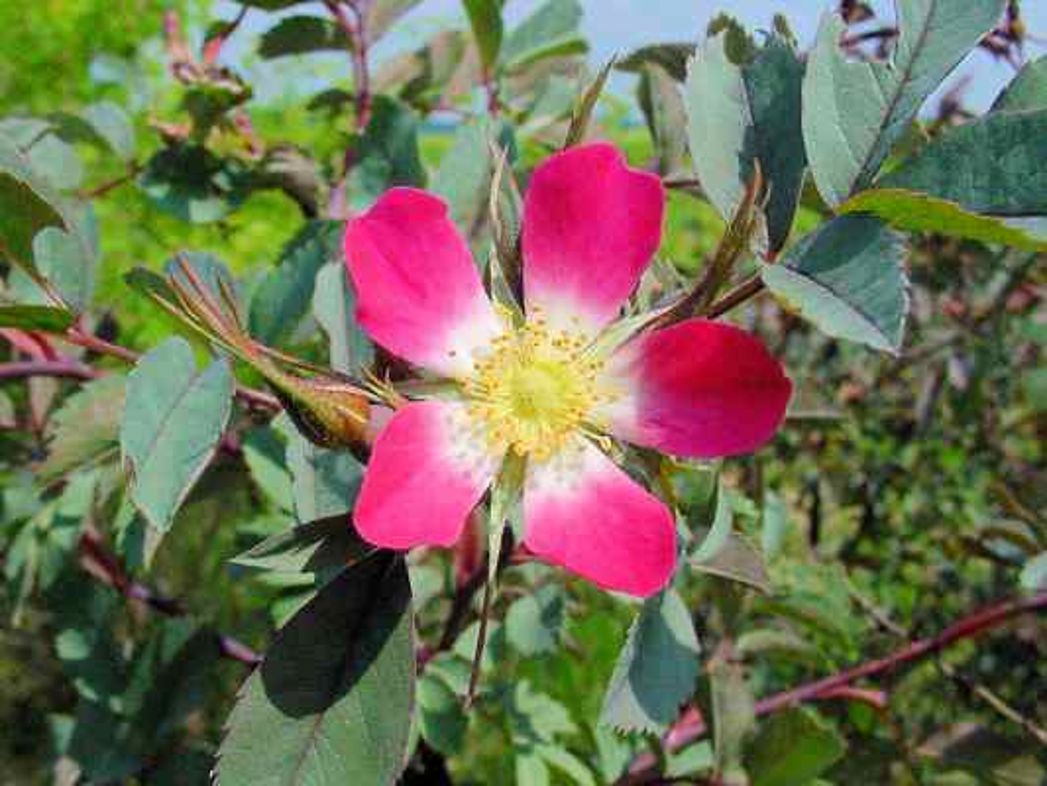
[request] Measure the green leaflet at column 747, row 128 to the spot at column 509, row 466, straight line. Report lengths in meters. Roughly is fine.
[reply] 0.04
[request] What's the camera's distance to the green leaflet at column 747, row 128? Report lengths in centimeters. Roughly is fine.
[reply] 15
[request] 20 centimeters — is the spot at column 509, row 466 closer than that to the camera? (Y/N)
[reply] Y
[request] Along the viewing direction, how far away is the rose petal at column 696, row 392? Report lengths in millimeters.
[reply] 145
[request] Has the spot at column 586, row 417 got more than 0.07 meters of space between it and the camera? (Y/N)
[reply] Y
